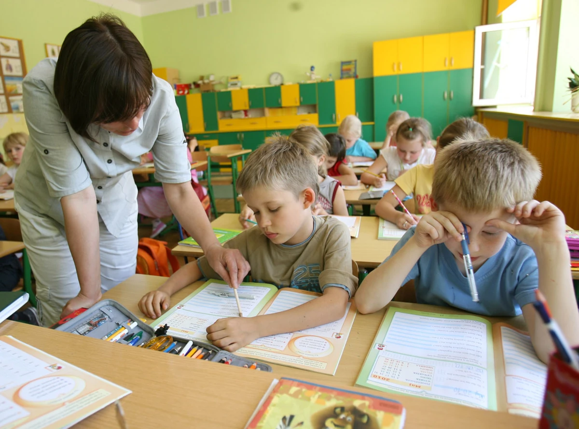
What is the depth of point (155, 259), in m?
1.811
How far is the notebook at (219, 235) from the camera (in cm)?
184.8
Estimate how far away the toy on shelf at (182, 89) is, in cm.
786.3
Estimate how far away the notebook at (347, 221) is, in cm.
195.0
